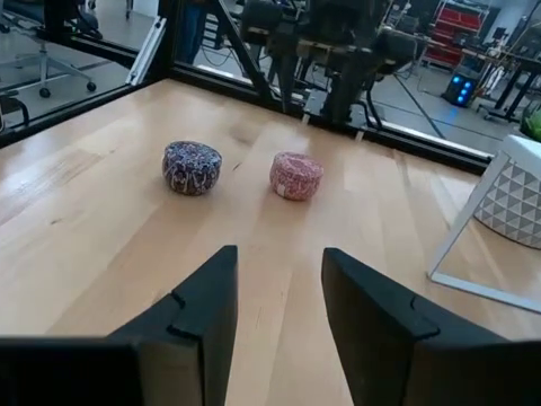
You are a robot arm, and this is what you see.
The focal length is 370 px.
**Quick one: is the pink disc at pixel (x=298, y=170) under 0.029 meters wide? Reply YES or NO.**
NO

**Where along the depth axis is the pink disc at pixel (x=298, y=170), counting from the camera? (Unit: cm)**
41.9 centimeters

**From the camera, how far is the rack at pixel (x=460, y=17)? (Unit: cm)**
377.4 centimeters

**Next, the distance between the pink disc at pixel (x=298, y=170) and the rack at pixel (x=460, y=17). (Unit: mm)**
4399 millimeters

